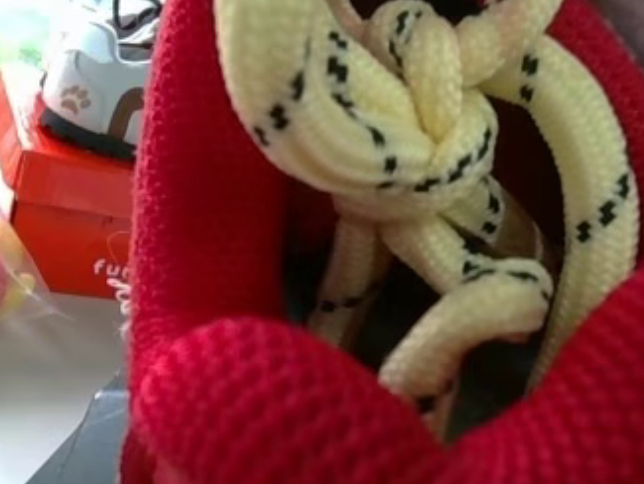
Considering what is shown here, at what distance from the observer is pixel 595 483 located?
0.171 ft

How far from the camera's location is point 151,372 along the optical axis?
0.187ft

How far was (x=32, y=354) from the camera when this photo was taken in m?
0.405

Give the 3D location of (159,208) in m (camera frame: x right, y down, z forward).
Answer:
(-0.013, -0.003, 0.063)

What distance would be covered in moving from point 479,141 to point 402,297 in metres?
0.015

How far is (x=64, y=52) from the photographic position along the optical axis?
1.411 feet

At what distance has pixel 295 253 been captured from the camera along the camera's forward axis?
6.7 centimetres

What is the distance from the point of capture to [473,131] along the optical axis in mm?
63

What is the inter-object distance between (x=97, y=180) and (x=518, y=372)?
40.6 centimetres

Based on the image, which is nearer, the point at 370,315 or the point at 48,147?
the point at 370,315

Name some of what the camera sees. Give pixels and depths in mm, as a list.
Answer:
- shoe (453,453): 56 mm

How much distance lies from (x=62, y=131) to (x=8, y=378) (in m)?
0.141

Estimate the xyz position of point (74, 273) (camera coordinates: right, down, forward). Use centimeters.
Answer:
(-14.7, 1.9, 46.2)

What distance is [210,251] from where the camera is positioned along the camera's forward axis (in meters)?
0.062

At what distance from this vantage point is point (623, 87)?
0.213 feet

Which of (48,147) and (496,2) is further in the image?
(48,147)

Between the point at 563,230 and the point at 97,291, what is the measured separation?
0.441 m
